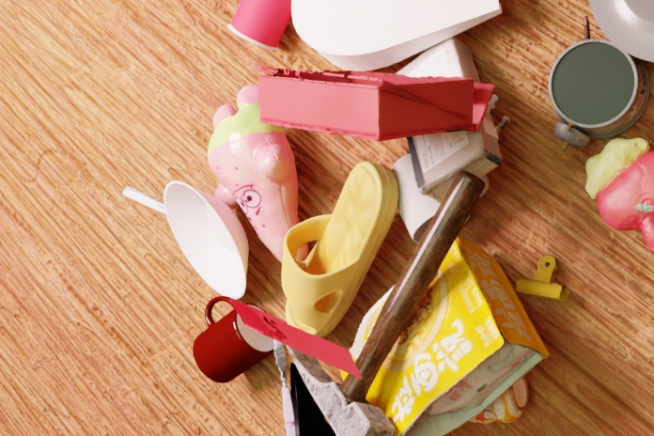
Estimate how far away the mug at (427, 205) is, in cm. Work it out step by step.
Edge pixels: (408, 234), (488, 177)
True size ≈ 11.1 cm
Size in pixels = √((488 − 408)² + (234 − 177)²) = 98 px
Focal length ≈ 860 px
Distance from the camera = focal length × true size ÷ size in pixels = 860 × 11.1 ÷ 98 = 97.4 cm
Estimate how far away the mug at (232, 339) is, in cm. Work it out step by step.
Edge pixels: (210, 300), (261, 360)
True size ≈ 10.2 cm
Size in pixels = √((261 − 210)² + (360 − 300)²) = 79 px
Distance from the camera = focal length × true size ÷ size in pixels = 860 × 10.2 ÷ 79 = 111.0 cm
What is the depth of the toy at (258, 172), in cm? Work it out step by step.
Edge pixels: (249, 85), (281, 259)
True size ≈ 22.4 cm
Size in pixels = √((281 − 249)² + (259 − 85)²) = 177 px
Distance from the camera = focal length × true size ÷ size in pixels = 860 × 22.4 ÷ 177 = 108.8 cm
